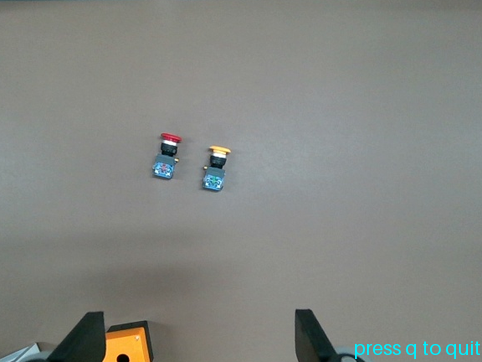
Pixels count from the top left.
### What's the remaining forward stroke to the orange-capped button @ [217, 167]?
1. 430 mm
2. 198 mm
1

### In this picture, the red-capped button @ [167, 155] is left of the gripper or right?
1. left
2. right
1

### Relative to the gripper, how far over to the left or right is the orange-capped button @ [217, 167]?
right 7 mm

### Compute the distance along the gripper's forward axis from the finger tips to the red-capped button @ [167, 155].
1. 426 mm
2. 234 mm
1

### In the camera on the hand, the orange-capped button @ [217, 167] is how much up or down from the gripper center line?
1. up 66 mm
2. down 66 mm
1

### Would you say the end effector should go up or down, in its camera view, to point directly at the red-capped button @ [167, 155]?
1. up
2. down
1

